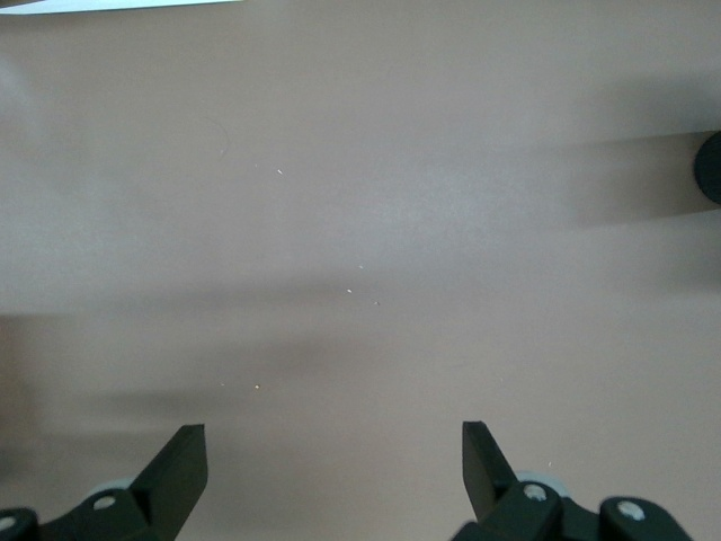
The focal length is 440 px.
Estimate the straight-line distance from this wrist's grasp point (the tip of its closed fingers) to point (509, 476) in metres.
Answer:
0.070

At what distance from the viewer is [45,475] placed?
58.2 centimetres

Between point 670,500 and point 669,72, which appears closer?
point 669,72

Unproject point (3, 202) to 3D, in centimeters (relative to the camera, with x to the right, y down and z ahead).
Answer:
(-46.4, -9.0, 55.7)

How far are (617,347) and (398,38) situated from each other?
47.7 centimetres

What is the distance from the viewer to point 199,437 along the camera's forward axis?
0.147 meters

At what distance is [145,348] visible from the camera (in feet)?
1.860

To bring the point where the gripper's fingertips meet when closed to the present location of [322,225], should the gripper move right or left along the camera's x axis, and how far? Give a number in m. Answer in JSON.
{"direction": "left", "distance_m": 0.040}

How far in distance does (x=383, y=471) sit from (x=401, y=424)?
0.226ft

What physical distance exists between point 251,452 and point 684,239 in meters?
0.619

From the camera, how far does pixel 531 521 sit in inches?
3.71

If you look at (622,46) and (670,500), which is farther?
(670,500)

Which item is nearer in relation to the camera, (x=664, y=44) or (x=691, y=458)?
(x=664, y=44)

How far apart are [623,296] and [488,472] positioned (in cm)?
52.5

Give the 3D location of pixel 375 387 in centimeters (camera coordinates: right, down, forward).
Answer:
(1.6, 14.9, 56.4)

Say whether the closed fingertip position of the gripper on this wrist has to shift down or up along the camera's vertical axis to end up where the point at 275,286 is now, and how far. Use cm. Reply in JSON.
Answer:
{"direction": "up", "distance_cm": 4.1}

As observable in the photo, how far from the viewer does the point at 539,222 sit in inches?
21.46

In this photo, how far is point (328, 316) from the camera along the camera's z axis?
559mm

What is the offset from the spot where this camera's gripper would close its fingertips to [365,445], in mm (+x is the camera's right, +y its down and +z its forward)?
(14, 168, 406)

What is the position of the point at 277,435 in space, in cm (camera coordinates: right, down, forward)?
(-11.3, 21.5, 57.1)

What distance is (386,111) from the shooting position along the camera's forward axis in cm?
53.9

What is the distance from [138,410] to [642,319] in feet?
2.185

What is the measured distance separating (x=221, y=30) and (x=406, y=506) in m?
0.654

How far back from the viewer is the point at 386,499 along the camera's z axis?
57.4 cm

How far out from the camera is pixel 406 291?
1.820 ft
